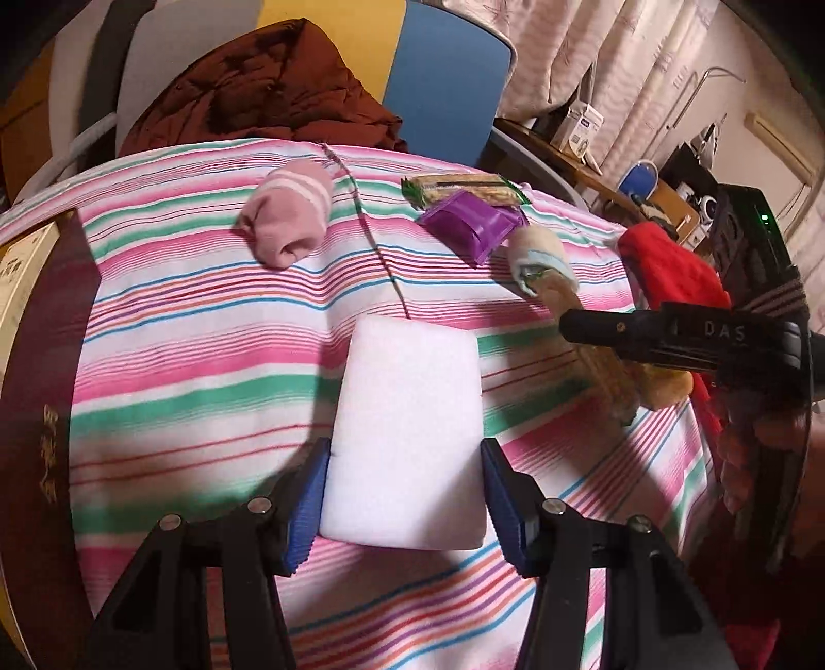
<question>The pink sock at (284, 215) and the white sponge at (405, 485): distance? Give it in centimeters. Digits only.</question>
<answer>15.1</answer>
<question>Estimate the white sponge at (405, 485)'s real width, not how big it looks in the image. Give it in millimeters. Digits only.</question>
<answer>53</answer>
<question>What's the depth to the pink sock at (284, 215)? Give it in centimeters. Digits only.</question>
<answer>15.6</answer>
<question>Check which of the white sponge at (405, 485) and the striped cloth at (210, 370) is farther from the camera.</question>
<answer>striped cloth</answer>
